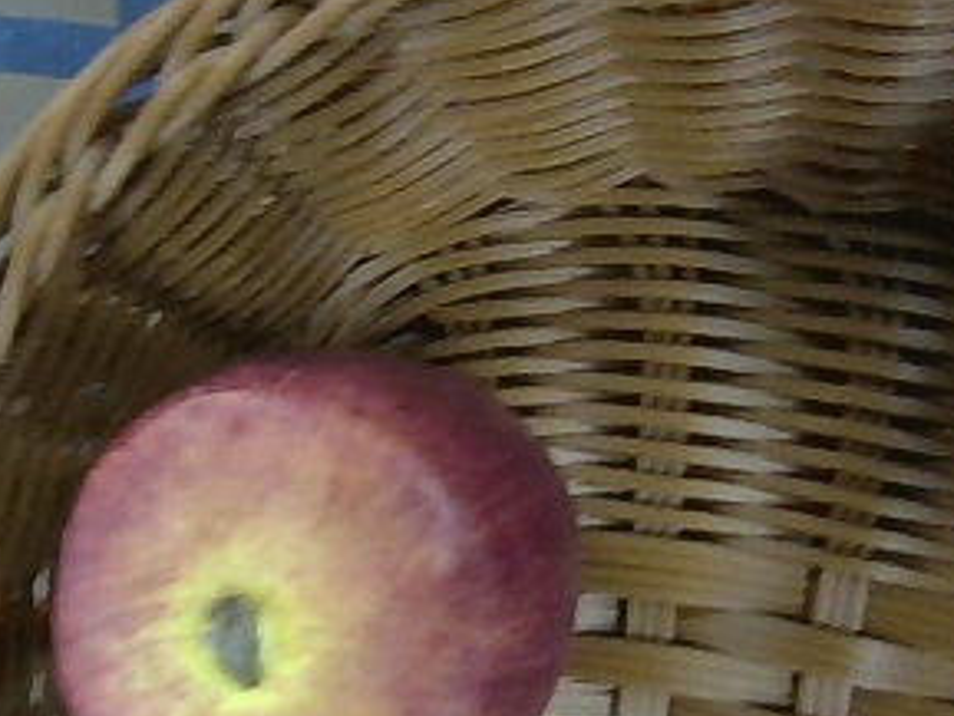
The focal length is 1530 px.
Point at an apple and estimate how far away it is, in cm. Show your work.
Position in the image: (315, 615)
Opposite edges: (51, 607), (572, 607)
Apparent span = 572 - 51 = 521 px
True span ~ 7.4 cm
Depth = focal length * true span / apparent span = 1530 * 7.4 / 521 = 21.7 cm
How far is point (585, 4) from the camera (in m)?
0.208
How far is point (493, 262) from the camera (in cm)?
25.6
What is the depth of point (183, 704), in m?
0.207
